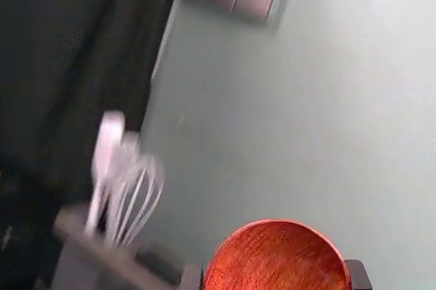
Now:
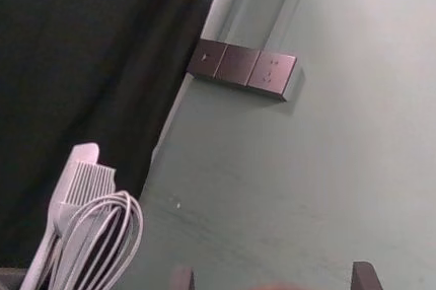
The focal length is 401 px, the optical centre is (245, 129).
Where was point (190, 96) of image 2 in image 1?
[180, 19]
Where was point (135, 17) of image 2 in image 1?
out of view
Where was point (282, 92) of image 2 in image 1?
[266, 18]
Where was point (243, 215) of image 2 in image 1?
[236, 129]
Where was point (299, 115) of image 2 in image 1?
[282, 38]
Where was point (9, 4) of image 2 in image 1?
out of view
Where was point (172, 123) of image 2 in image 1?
[167, 45]
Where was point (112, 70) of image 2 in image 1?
[105, 1]
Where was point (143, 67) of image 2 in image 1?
out of view
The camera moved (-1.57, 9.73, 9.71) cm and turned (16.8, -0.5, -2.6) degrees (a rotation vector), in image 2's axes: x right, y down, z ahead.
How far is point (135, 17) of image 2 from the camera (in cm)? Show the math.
In image 1: out of view, so can't triangulate
Estimated depth ≈ 85.7 cm
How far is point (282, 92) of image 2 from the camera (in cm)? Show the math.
In image 1: (266, 18)
Lens distortion: small
With the camera's turn undone = (266, 18) rotated by (-16.8, 0.5, 2.6) degrees = (271, 139)
Shift in y = 139 − 92 = 47 px
Pixels from centre = 139 − 129 = 10 px
Depth = (focal length × move down − pixels from centre × move ahead) ÷ shift = (401 × 9.73 − 10 × 9.71) ÷ 47 = (3901.73 − 97.1) ÷ 47 = 3804.63 ÷ 47 = 80.9 cm
